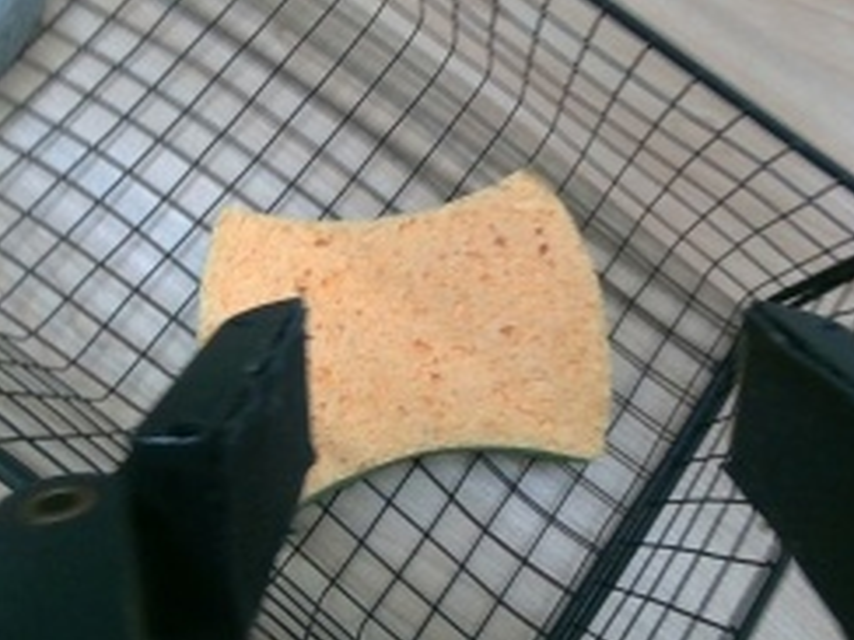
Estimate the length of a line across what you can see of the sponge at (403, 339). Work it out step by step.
Physical span ≈ 5.9 cm
Endpoints: (388, 217), (417, 453)
Span in pixels = sqrt((417 - 388)^2 + (453 - 217)^2) = 238 px
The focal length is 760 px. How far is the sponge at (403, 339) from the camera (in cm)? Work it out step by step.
Distance from the camera = focal length * physical span / span in pixels = 760 * 5.9 / 238 = 18.8 cm
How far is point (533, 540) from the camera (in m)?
0.204
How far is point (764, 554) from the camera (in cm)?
21.0
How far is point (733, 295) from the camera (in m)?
0.229
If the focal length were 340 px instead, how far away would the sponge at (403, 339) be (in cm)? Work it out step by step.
Distance from the camera = focal length * physical span / span in pixels = 340 * 5.9 / 238 = 8.4 cm
